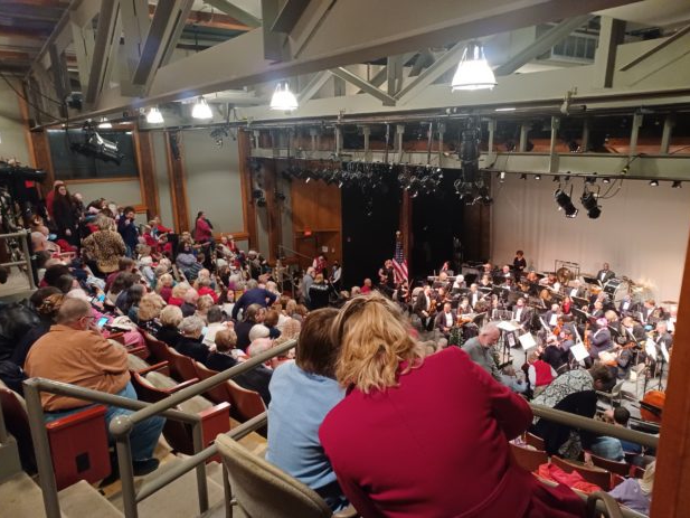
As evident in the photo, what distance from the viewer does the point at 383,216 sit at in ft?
45.1

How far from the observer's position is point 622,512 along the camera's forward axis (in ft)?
4.29

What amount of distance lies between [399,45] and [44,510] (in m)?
2.47

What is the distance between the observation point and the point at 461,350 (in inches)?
46.7

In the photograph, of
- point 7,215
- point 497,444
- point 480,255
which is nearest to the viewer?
point 497,444

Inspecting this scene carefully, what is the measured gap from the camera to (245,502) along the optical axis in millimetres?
1344

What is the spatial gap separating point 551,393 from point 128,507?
4176 mm

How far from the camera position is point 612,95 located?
367 centimetres

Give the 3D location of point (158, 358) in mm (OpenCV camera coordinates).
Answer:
(-1660, 884, 4271)

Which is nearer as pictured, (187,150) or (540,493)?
(540,493)

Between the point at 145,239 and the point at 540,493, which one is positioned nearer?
the point at 540,493

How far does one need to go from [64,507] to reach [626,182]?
1119 centimetres

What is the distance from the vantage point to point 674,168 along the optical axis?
525 cm

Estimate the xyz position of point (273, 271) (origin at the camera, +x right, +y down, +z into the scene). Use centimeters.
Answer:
(-192, 33, 1288)

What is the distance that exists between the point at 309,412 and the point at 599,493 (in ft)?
2.61

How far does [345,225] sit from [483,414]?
12.4 meters

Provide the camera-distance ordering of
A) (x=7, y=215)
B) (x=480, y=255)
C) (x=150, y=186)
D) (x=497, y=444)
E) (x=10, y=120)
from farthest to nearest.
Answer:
(x=480, y=255) → (x=150, y=186) → (x=10, y=120) → (x=7, y=215) → (x=497, y=444)

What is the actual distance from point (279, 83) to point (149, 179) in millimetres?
7391

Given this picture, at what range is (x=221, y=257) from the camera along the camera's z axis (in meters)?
11.0

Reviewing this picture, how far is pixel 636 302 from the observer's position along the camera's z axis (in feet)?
28.4

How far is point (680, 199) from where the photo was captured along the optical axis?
9555mm

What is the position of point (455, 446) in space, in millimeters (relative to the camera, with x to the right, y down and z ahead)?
(244, 414, 1059)

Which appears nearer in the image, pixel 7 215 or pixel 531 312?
pixel 7 215
